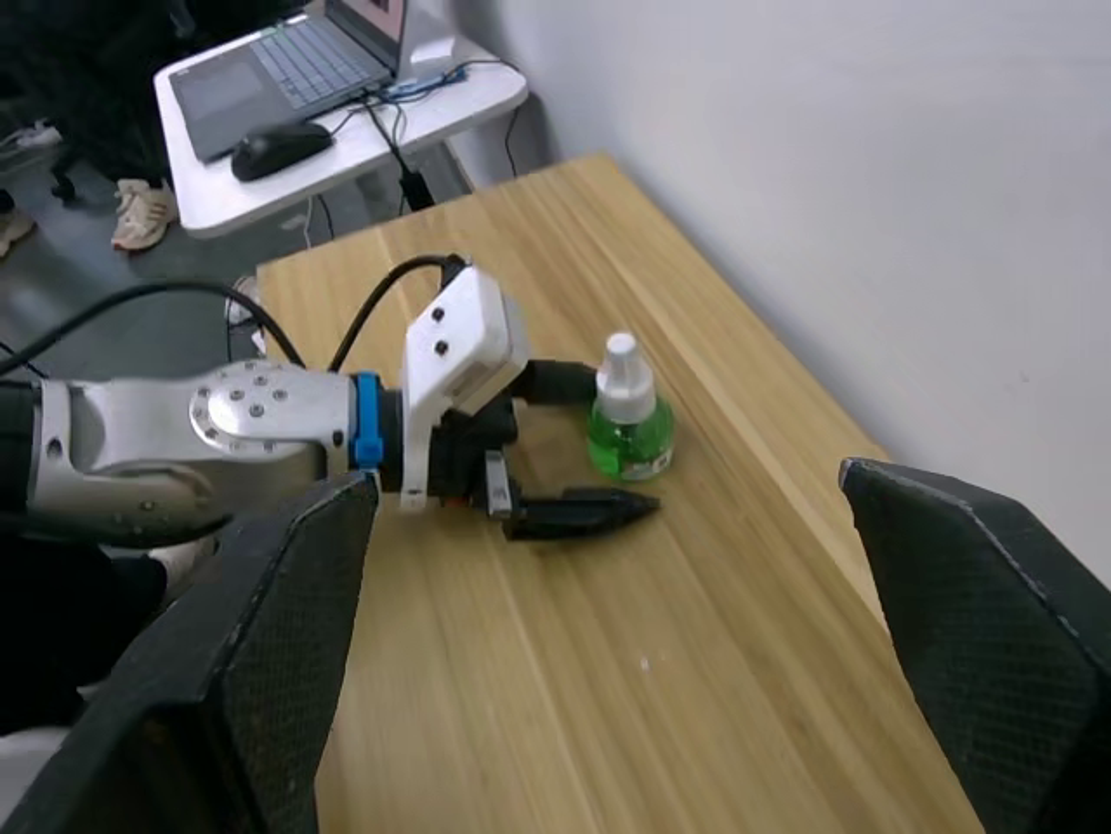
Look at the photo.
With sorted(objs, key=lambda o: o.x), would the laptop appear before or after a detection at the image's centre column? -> before
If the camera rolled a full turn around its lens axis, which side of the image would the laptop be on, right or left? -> left
